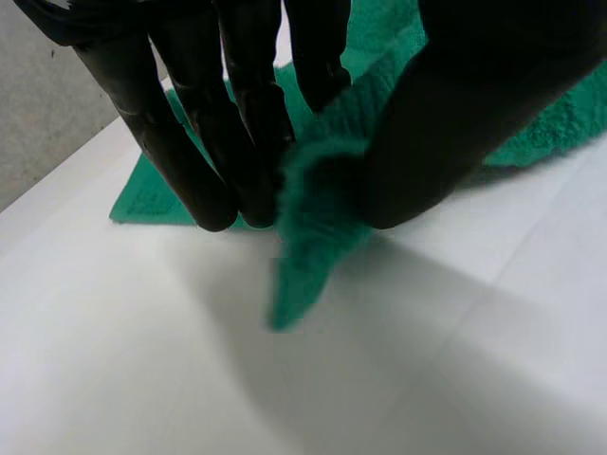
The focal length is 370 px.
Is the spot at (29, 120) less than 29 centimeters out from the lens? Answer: nope
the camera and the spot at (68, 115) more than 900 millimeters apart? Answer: nope
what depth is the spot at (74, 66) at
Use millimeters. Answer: 420 millimeters
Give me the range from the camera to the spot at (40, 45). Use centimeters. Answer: 39.6 centimeters
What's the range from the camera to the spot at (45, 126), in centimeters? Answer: 43.8 centimeters
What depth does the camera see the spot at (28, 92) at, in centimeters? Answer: 41.5 centimeters
